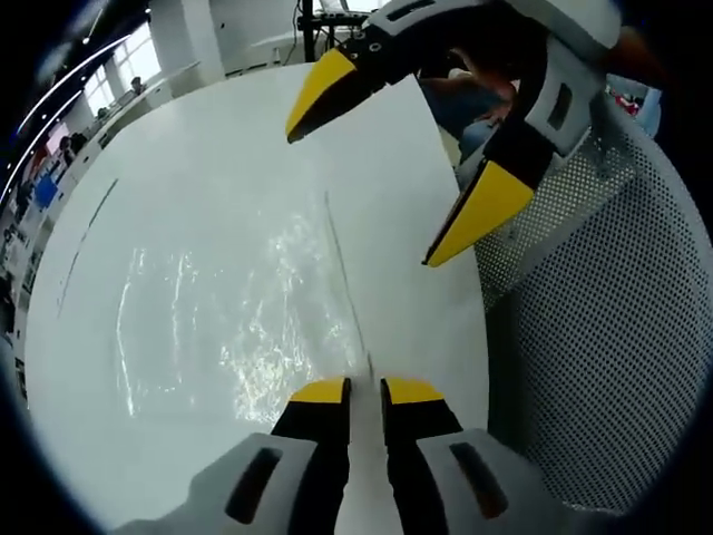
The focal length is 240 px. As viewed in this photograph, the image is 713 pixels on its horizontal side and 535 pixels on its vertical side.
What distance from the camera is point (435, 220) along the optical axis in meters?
0.187

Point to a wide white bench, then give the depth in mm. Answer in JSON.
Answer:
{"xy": [223, 144], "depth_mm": 255}

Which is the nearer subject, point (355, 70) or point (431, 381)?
point (355, 70)

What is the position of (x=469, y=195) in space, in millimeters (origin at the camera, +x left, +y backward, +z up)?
(-42, -84, 29)

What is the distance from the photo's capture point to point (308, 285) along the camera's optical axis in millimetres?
160

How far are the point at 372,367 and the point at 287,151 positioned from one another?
235mm

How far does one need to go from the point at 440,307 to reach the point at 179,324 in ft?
0.651

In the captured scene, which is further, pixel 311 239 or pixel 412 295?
pixel 311 239

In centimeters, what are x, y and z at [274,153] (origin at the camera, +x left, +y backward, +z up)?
(10.2, -23.4, 13.2)

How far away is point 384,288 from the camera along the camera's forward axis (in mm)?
159

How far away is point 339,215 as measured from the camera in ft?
0.617

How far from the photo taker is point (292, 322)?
0.147m

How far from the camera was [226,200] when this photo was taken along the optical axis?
0.656 ft

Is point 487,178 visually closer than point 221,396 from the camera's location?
Yes

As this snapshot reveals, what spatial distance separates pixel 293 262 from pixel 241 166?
0.502 ft

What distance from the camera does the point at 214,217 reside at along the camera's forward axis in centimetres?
19.0

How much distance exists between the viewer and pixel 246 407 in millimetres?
119

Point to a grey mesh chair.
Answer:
[602,367]

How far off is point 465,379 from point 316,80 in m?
0.191
